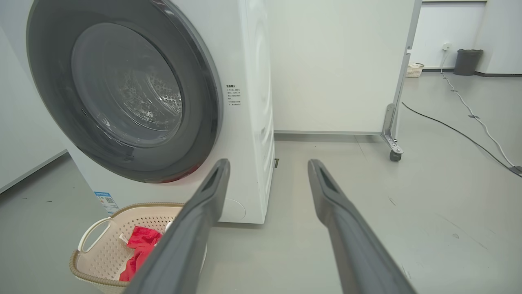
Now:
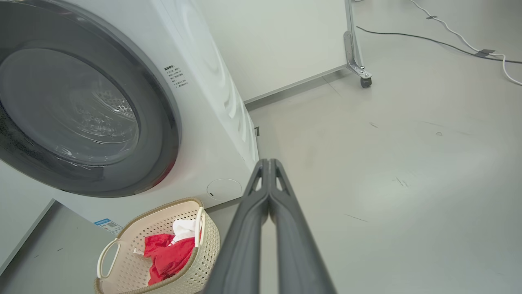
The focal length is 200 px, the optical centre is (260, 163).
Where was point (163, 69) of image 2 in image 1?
[225, 85]
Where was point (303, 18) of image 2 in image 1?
[356, 79]
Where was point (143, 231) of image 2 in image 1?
[136, 219]
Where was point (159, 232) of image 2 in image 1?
[150, 227]
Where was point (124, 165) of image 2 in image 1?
[148, 152]
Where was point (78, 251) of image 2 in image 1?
[65, 211]
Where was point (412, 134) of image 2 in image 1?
[429, 224]
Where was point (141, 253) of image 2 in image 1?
[125, 240]
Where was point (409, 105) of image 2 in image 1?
[432, 194]
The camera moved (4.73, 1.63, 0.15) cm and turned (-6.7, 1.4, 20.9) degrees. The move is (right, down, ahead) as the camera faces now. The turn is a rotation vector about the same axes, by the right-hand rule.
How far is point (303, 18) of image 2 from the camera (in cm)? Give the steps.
Match in image 1: (356, 79)
Lens distortion: small
Without the rotation = (356, 79) rotated by (6.7, -1.4, -20.9) degrees = (314, 21)
Shift in x = 314 - 303 = 11 px
Pixels from centre = 314 - 260 = 54 px
Depth = (focal length × move right - pixels from centre × move ahead) / shift = (200 × 4.73 - 54 × 0.15) / 11 = (946 - 8.1) / 11 = 937.9 / 11 = 85.3 cm
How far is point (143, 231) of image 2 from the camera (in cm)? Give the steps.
Match in image 1: (136, 219)
Lens distortion: small
Without the rotation = (136, 219) rotated by (6.7, -1.4, -20.9) degrees = (158, 236)
Shift in x = 158 - 143 = 15 px
Pixels from centre = 158 - 260 = -102 px
Depth = (focal length × move right - pixels from centre × move ahead) / shift = (200 × 4.73 - (-102) × 0.15) / 15 = (946 - (-15.3)) / 15 = 961.3 / 15 = 64.1 cm
